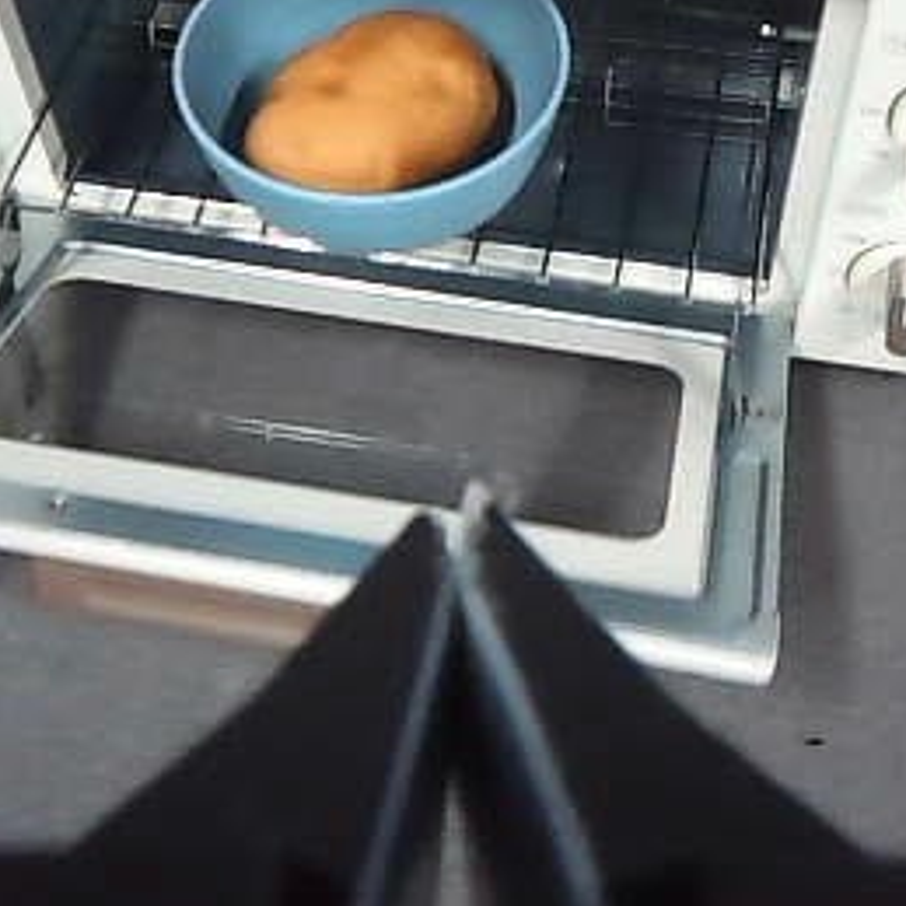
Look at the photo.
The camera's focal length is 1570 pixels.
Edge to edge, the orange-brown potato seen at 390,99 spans 7.4 centimeters.
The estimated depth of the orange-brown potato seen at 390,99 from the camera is 48.0 centimeters.
